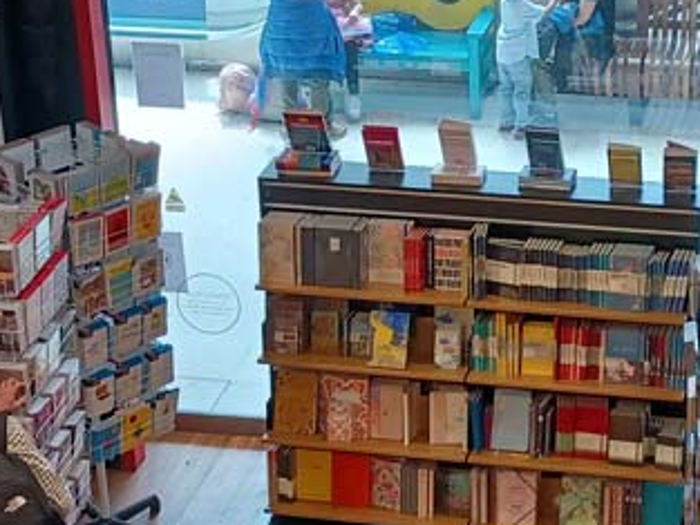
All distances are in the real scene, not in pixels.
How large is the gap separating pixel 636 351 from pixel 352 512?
4.37ft

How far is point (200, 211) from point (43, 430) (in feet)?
8.26

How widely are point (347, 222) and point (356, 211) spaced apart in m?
0.06

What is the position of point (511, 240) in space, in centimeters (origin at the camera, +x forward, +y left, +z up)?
(706, -59, 8)

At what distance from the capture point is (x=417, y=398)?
290 inches

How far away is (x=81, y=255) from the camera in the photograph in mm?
7358

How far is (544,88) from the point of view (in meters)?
7.75

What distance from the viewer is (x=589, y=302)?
6.97 metres

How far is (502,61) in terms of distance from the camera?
25.4 feet

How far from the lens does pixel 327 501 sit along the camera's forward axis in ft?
24.9

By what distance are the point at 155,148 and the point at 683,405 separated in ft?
7.33

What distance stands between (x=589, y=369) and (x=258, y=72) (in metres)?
2.04

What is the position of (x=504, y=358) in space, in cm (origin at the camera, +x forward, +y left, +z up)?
(717, -57, -36)

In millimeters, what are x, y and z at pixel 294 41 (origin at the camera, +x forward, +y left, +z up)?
(7967, 225, 901)

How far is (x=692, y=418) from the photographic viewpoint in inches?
277

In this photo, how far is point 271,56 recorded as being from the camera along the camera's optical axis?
8.05 metres

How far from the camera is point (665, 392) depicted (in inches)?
275

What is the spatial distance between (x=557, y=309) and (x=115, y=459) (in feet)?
7.41
